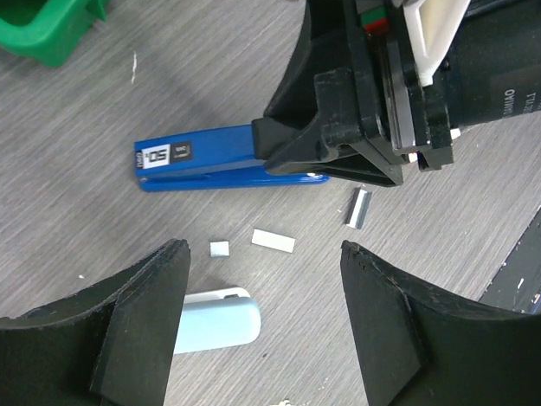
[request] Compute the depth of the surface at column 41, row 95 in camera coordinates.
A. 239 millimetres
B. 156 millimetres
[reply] A
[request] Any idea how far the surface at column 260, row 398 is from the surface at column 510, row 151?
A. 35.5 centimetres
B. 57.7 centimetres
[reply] A
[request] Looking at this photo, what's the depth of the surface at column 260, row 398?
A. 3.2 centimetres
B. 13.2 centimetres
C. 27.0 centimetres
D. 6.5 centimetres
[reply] C
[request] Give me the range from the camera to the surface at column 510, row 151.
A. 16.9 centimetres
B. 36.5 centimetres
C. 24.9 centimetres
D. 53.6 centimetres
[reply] B
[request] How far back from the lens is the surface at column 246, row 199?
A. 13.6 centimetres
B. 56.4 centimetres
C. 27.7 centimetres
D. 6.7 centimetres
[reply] C
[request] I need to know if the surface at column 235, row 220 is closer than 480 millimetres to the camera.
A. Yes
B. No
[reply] A
